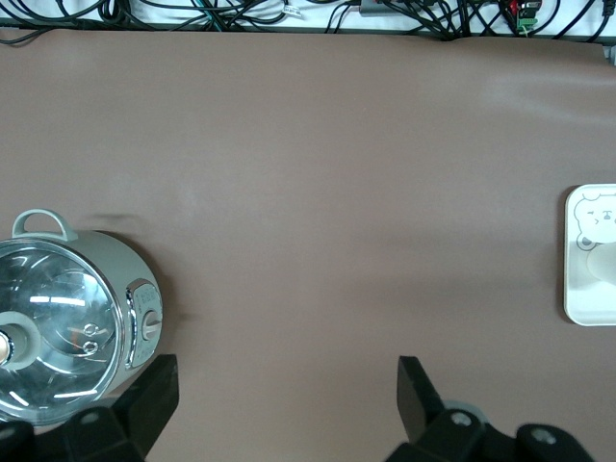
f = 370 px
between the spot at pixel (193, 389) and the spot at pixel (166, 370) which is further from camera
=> the spot at pixel (193, 389)
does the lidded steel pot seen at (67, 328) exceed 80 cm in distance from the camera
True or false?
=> false
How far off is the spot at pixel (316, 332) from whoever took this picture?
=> 59.6 cm
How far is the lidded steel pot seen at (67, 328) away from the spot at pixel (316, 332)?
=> 37.8 cm
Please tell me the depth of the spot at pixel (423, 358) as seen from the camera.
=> 59.5 cm
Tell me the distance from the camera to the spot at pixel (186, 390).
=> 60.4 cm
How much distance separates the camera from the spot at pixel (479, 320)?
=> 59.1 cm
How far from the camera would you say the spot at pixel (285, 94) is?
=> 58.1 cm
